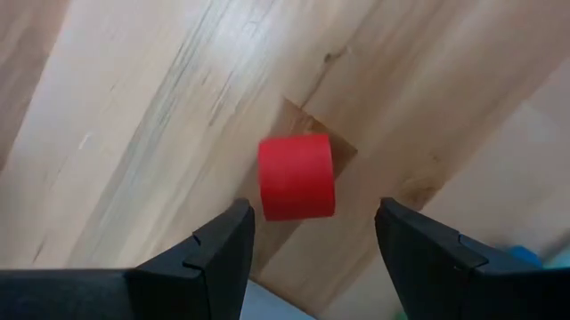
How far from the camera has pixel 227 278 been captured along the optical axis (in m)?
0.07

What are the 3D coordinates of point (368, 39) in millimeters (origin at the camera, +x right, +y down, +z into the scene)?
(33, -51, 117)

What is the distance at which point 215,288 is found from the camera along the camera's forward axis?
65mm

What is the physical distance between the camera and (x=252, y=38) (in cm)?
11.7

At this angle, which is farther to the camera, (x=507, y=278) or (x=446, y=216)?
(x=446, y=216)

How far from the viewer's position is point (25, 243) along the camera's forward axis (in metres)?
0.15

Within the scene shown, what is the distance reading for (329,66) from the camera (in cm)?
12.1

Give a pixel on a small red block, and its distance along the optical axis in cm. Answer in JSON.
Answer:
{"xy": [297, 176], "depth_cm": 11.3}

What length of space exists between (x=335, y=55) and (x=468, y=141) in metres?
0.07

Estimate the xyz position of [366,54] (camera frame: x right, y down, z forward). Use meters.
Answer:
(0.033, -0.045, 0.119)

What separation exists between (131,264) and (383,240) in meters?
0.13

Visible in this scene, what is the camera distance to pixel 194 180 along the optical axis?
137 mm

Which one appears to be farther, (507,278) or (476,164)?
(476,164)

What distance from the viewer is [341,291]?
0.511 feet

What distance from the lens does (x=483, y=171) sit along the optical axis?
134 millimetres

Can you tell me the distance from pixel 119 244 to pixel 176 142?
0.212ft

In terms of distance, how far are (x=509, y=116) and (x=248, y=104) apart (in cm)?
11.6

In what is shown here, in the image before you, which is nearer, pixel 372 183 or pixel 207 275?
pixel 207 275
